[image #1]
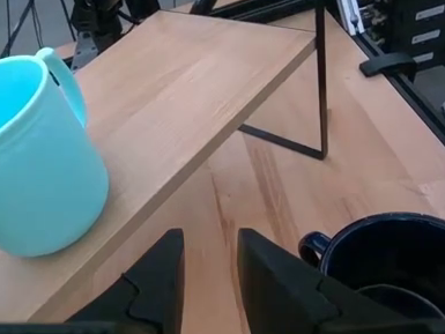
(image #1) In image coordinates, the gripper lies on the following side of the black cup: left.
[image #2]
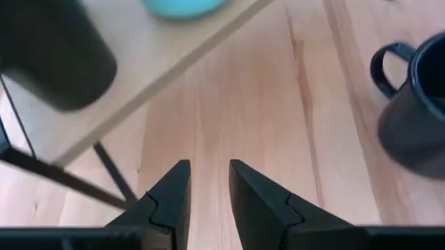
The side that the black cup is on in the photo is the right.
